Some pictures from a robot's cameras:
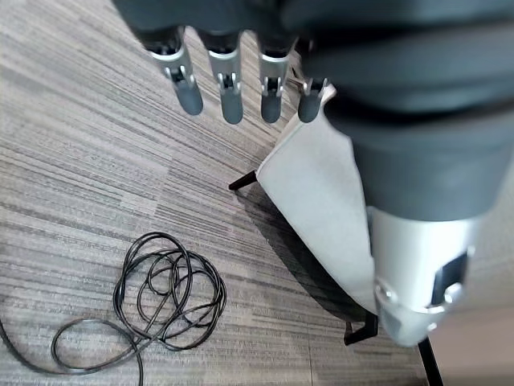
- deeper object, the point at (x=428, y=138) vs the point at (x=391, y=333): point at (x=391, y=333)
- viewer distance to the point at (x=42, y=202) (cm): 45.1
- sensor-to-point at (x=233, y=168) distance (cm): 82.6
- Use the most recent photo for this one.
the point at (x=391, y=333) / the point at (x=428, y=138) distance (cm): 11.1
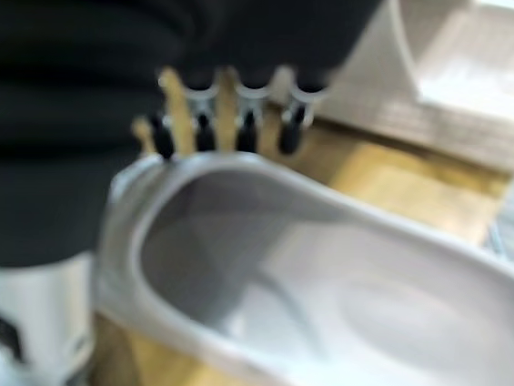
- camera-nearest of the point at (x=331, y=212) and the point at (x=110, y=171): point at (x=110, y=171)
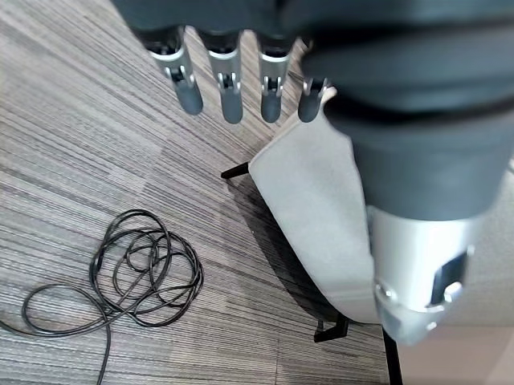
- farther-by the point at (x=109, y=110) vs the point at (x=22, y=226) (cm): 17.9
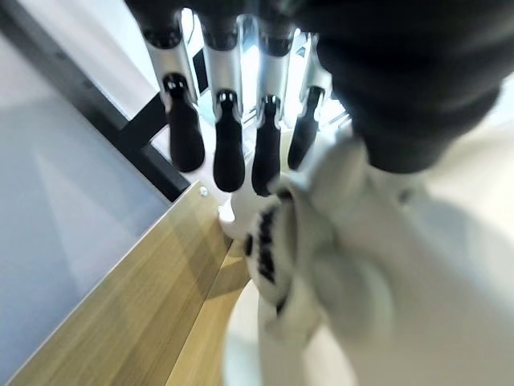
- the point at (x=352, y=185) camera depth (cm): 9.4
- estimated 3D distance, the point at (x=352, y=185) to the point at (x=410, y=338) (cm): 5.6
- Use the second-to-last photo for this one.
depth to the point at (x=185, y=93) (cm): 12.9
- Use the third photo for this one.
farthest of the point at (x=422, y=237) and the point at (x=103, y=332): point at (x=103, y=332)
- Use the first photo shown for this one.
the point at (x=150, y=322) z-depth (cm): 46.4
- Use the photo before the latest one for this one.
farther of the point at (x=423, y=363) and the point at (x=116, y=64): point at (x=423, y=363)
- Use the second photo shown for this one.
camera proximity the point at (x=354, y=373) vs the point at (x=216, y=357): point at (x=216, y=357)
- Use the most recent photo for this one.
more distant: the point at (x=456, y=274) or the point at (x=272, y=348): point at (x=272, y=348)
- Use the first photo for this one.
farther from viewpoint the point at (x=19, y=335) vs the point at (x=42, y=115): point at (x=42, y=115)
